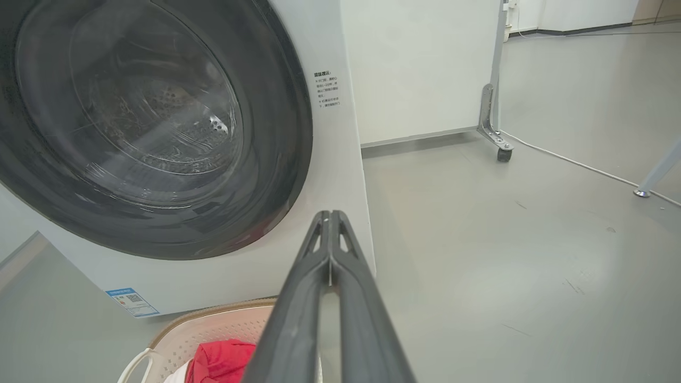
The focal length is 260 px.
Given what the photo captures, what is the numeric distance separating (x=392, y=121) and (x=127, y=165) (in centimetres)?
89.3

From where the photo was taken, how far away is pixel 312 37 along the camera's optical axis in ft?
1.087

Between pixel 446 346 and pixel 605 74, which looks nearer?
pixel 446 346

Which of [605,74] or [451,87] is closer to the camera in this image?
[451,87]

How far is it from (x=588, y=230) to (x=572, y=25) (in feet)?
10.849

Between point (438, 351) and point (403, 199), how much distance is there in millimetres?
535

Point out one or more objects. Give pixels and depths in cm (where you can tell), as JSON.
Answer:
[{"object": "white cable", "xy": [574, 162]}, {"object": "basket", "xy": [212, 333], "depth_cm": 49.8}]

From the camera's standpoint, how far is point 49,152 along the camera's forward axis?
1.227 ft

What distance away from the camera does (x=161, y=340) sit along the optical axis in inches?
17.86

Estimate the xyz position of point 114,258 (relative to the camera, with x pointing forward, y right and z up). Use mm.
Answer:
(515, -461, -95)

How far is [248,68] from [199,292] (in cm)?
50.9

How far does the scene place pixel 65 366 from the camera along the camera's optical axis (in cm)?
60.2

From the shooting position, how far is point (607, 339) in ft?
1.459

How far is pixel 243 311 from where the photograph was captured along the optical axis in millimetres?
497

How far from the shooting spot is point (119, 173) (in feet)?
1.413

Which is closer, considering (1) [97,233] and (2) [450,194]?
(1) [97,233]

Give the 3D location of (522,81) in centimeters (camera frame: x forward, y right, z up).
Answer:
(167.3, 118.3, 85.1)

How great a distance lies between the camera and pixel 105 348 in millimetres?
628
